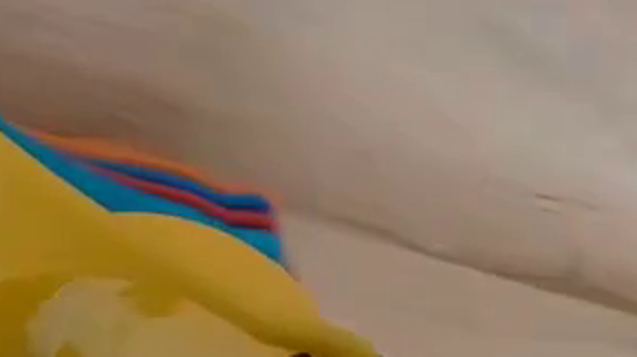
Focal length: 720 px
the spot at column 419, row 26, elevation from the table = 0.0 cm.
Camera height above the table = 18.8 cm.
